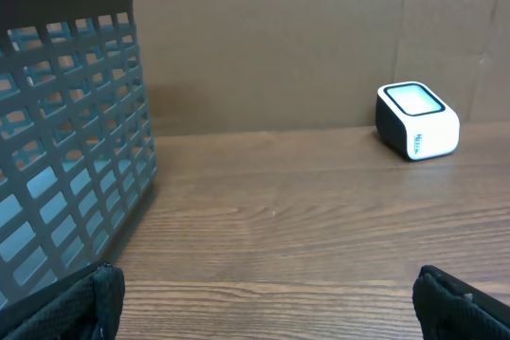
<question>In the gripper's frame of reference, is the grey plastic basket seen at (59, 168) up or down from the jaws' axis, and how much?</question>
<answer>2.9 cm down.</answer>
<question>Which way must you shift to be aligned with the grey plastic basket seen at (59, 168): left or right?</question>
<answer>Left.</answer>
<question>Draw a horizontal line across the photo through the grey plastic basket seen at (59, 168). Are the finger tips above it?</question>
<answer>No.</answer>
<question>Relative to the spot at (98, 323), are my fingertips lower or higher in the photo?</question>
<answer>Higher.</answer>
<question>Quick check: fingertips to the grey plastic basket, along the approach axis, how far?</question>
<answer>14.0 cm.</answer>
